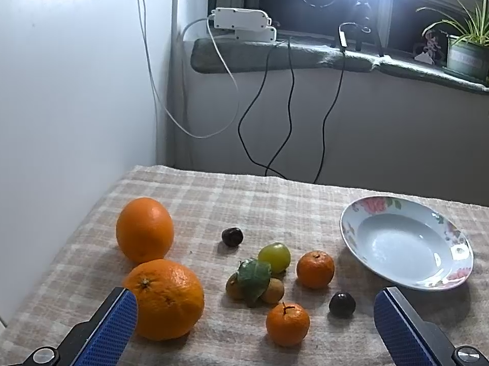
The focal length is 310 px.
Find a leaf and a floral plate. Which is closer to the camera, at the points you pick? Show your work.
Leaf: pixel (254, 274), depth ≈ 29.2 cm
Floral plate: pixel (406, 242), depth ≈ 37.1 cm
Comparison: 29.2 < 37.1
Answer: leaf
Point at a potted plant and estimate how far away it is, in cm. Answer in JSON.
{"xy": [474, 50], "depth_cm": 59.7}
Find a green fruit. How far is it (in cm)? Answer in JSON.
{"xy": [274, 254], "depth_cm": 32.4}
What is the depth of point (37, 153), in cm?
28.8
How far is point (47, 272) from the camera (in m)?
0.295
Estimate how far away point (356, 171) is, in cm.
77.5
